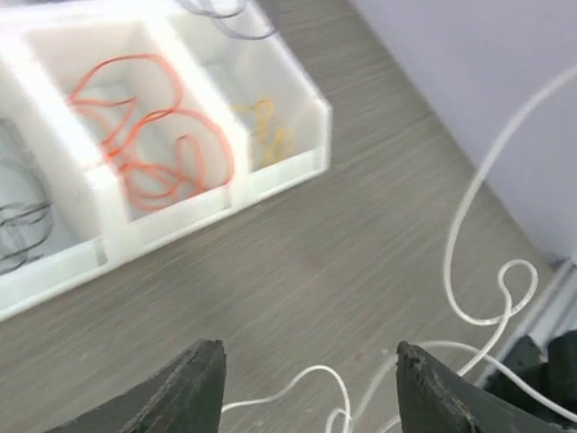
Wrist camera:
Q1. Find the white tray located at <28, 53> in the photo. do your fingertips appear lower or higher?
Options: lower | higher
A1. lower

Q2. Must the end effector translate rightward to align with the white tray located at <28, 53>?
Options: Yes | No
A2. No

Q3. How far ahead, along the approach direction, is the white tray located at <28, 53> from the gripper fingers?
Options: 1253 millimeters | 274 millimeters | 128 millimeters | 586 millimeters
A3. 274 millimeters

